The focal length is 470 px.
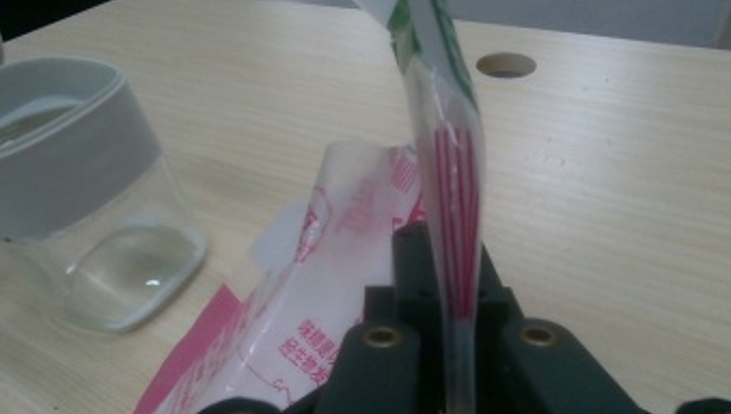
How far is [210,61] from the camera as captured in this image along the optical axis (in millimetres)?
467

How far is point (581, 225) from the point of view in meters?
0.244

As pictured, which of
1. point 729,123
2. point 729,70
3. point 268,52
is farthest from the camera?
point 268,52

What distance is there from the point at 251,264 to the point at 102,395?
0.089m

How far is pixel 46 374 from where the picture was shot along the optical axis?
0.720 ft

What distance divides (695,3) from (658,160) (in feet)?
7.575

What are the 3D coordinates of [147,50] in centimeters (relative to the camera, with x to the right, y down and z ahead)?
(-22.6, -16.2, 50.4)

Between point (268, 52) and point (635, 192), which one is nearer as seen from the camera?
point (635, 192)

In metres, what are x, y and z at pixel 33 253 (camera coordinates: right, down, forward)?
(-0.135, 0.019, 0.196)

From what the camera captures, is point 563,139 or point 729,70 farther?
point 729,70

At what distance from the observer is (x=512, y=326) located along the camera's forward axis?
7.0 cm

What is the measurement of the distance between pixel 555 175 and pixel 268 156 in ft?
0.620

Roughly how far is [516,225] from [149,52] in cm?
42.7

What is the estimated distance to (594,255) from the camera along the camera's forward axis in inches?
9.00

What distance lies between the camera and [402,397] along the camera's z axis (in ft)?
0.184

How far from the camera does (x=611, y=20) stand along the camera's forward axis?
1.984 m

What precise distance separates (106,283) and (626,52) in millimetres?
405

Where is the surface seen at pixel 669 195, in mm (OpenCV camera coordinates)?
(170, -7, 253)

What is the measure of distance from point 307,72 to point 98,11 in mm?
371

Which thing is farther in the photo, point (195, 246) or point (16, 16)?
point (16, 16)

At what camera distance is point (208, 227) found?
28.2cm

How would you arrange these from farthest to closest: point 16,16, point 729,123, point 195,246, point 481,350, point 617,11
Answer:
point 617,11 → point 16,16 → point 729,123 → point 195,246 → point 481,350

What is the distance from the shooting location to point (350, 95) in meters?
0.381
